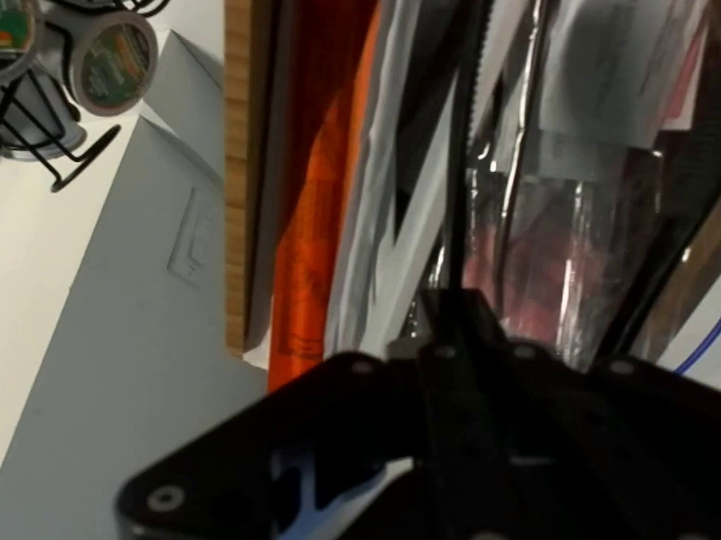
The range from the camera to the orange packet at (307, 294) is two hundred thirty-one millimetres.
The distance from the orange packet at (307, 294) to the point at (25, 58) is one hundred forty millimetres.
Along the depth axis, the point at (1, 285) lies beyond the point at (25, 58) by four hundred millimetres.
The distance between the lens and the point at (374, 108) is one hundred ninety-seven millimetres.
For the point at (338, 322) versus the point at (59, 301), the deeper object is the point at (59, 301).
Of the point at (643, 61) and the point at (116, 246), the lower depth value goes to the point at (643, 61).
